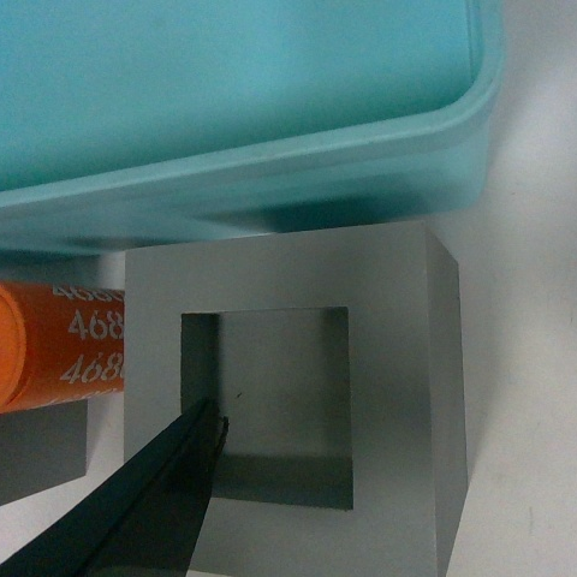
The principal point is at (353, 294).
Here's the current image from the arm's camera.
**From the spot where the gripper fingertips meet, where is the orange cylinder? I want three numbers in cm, along the camera axes x right, y down, z forward.**
[-11.2, -0.6, 6.0]

